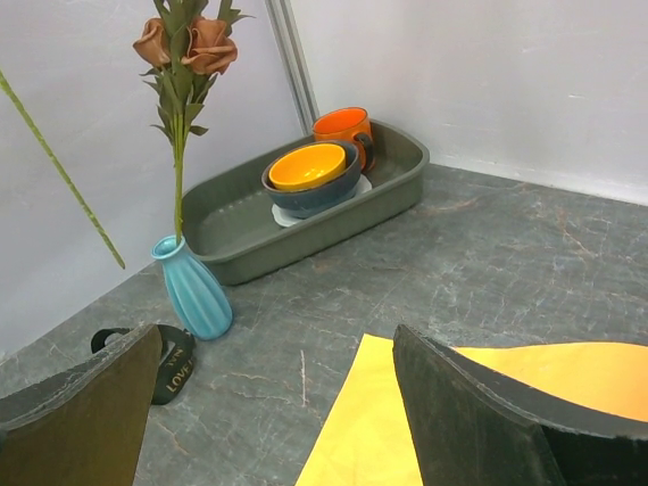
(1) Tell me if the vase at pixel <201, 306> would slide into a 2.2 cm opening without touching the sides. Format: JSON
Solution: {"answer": false}
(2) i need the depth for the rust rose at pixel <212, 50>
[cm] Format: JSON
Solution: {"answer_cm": 34.8}
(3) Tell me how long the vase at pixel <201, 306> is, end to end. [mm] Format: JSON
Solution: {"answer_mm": 128}
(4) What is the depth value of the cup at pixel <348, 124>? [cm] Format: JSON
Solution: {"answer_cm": 68.6}
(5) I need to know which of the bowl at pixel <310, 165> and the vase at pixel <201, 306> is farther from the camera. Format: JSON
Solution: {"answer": "bowl"}
